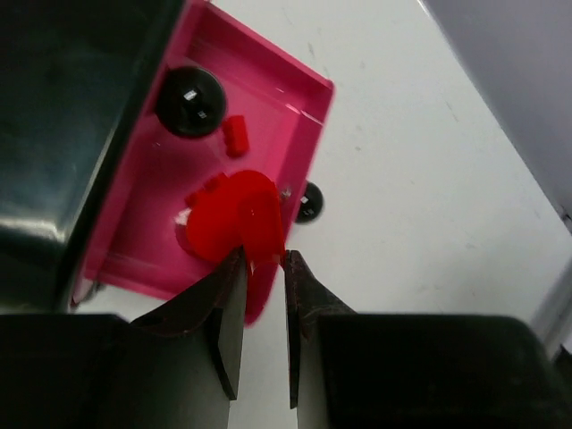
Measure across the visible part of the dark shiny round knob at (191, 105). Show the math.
True size ≈ 2.9 cm
Edges: (181, 136), (203, 70)
Size in the image = √((203 − 181)² + (136 − 70)²) = 70 px
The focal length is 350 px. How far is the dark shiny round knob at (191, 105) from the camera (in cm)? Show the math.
Distance from the camera = focal length × true size ÷ size in the image = 350 × 2.9 ÷ 70 = 14.5 cm
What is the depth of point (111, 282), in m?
0.183
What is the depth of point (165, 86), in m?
0.140
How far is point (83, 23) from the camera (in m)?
0.108
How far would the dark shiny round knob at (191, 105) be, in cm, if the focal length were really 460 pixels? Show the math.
Distance from the camera = focal length × true size ÷ size in the image = 460 × 2.9 ÷ 70 = 19.1 cm
